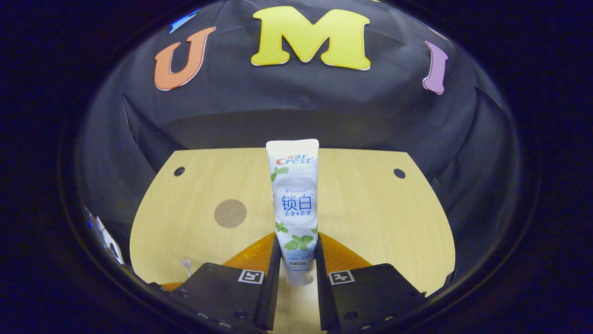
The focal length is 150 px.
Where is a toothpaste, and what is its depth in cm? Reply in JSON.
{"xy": [291, 153], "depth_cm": 10.5}
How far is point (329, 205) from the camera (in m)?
0.306
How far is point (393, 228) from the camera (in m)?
0.260
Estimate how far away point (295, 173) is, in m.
0.106
